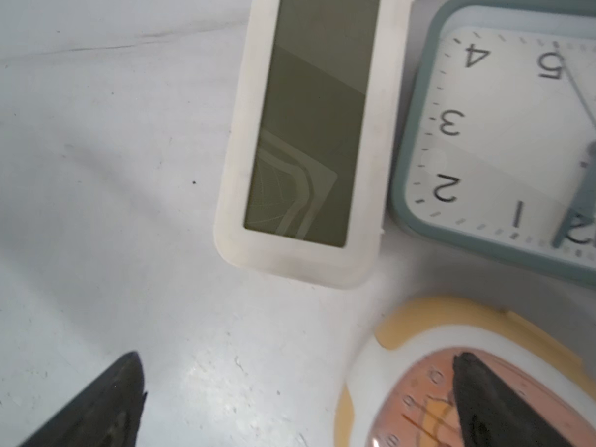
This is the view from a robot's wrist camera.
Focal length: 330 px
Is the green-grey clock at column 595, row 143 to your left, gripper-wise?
No

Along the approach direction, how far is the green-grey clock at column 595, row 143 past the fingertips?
6 centimetres

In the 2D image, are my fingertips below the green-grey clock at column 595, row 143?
Yes

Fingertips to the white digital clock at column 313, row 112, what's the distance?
9 centimetres

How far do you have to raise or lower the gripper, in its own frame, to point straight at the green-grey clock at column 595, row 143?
Up 4 centimetres

